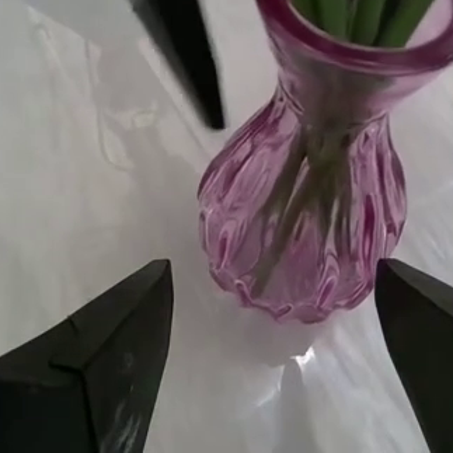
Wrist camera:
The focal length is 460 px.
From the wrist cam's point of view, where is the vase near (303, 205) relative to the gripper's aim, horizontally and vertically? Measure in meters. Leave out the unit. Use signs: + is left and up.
[-0.007, 0.015]
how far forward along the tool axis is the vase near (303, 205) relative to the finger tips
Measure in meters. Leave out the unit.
0.010
